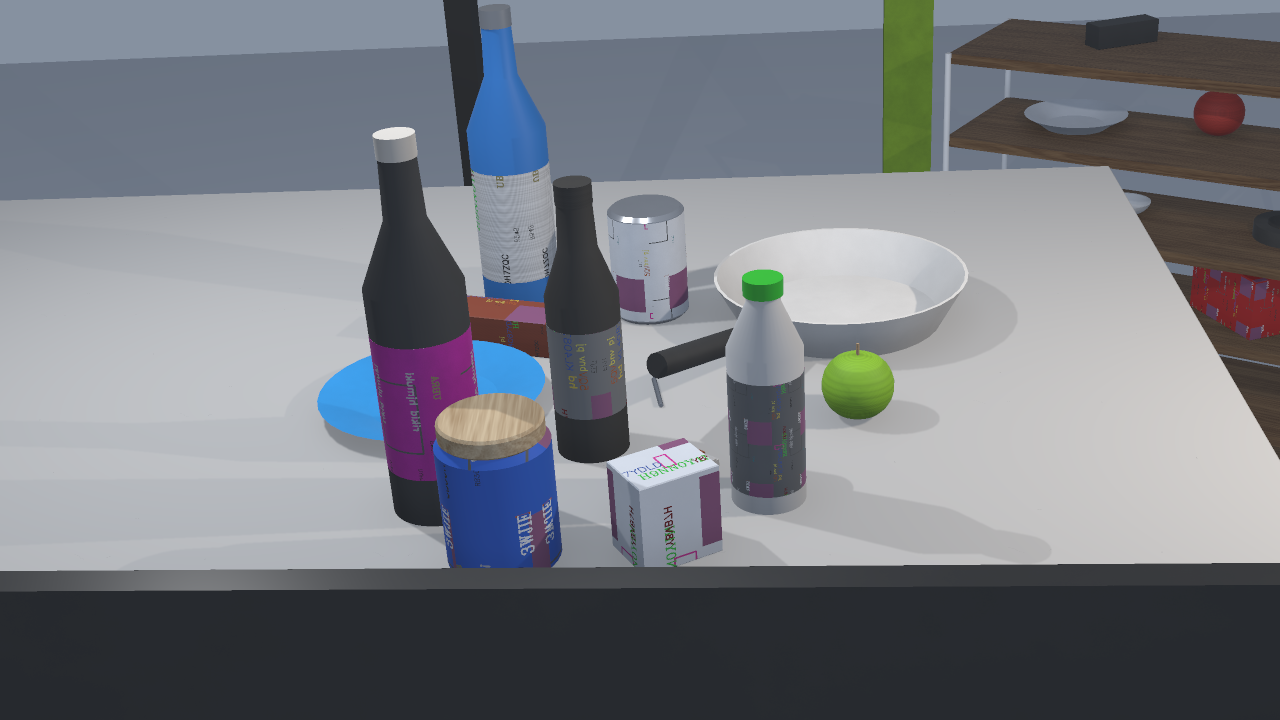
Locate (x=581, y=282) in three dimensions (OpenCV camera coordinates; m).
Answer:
(-0.045, -0.060, 1.220)

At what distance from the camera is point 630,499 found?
111.1 cm

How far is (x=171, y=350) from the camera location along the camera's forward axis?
1.54 meters

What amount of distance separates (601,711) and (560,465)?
44.5cm

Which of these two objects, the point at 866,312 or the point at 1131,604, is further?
the point at 866,312

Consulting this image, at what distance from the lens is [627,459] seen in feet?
3.72

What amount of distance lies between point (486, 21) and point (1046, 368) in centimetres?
59.7

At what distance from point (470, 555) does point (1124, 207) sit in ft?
3.12

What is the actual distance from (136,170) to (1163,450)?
3997 millimetres

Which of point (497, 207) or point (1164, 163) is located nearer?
point (497, 207)

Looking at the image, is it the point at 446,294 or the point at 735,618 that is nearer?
the point at 735,618

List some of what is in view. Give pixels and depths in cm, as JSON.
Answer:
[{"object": "bottle", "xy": [414, 329], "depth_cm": 113.5}]

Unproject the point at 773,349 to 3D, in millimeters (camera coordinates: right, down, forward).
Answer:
(97, -8, 1137)

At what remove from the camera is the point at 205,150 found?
4834mm

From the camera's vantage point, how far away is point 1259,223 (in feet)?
8.24

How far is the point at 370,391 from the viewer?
4.639 feet

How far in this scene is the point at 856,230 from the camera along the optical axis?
1597mm

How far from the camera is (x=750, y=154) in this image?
447.4 cm
